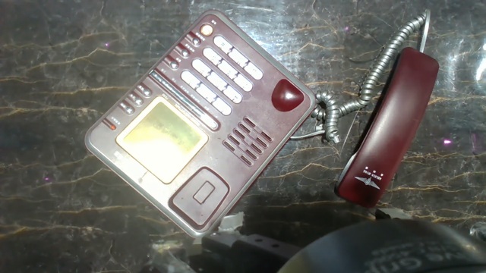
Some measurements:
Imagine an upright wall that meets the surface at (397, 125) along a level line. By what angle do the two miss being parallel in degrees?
87

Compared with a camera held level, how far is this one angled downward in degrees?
88

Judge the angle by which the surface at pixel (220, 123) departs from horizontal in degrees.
13

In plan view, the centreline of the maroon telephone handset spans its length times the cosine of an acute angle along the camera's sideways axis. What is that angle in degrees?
63

